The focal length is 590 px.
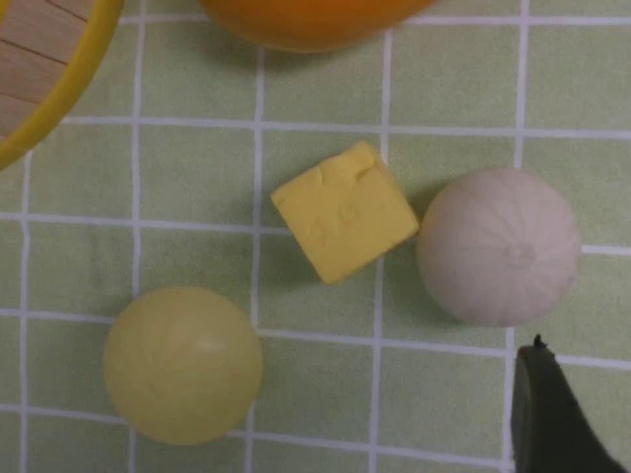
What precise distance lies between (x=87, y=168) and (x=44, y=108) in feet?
0.088

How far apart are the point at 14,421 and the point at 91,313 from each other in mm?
58

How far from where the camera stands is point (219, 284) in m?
0.235

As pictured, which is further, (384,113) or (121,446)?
(121,446)

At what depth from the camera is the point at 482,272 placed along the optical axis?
0.573ft

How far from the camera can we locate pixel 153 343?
200 mm

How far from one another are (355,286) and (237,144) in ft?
0.233

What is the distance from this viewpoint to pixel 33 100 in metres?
0.233

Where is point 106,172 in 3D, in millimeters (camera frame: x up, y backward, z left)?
(25, -246, 83)

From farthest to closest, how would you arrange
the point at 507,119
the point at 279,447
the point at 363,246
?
the point at 279,447 > the point at 507,119 > the point at 363,246

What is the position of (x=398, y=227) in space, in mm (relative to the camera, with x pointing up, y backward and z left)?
(3, -184, -26)

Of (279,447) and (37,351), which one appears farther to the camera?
(37,351)

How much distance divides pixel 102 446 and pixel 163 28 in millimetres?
168

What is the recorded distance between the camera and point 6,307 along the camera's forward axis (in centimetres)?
25.7

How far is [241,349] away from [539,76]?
141 millimetres

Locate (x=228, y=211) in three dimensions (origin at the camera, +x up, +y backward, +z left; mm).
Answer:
(10, -234, 33)

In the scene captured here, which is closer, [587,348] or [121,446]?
[587,348]

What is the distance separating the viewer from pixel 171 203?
24.0 centimetres

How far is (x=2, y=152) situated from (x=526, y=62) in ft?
0.661

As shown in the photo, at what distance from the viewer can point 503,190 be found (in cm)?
17.9

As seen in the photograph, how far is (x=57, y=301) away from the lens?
0.826ft

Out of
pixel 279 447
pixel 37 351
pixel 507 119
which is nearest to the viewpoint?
pixel 507 119

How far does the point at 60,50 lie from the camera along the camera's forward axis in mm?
228
